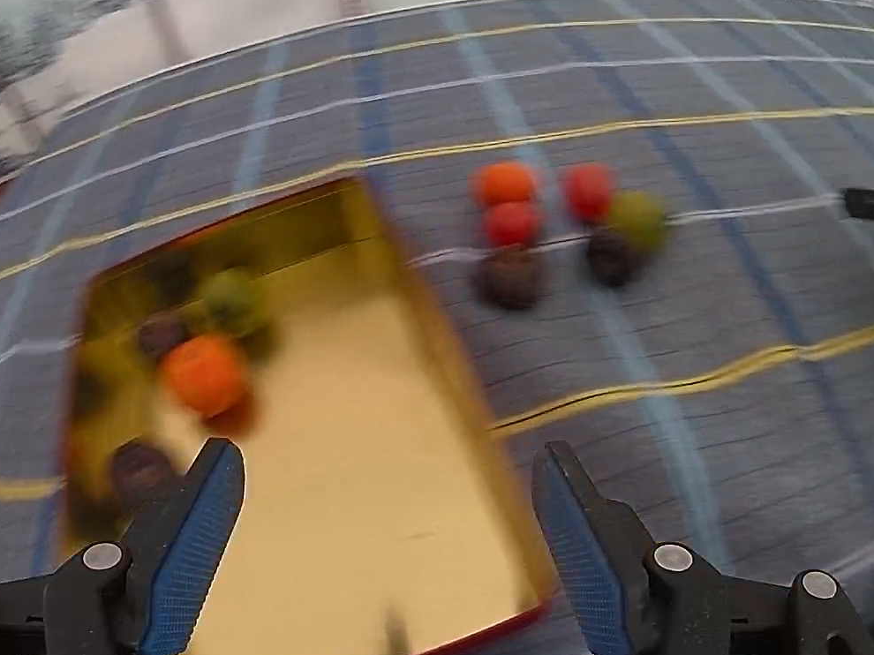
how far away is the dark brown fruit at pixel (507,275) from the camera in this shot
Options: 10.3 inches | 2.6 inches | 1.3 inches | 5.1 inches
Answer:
10.3 inches
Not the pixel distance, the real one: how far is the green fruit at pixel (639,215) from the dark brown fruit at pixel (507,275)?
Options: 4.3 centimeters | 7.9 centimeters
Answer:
7.9 centimeters
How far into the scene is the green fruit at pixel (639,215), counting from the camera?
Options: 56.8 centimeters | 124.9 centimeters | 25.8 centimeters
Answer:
25.8 centimeters
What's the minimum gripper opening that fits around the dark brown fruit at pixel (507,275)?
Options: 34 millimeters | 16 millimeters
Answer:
34 millimeters
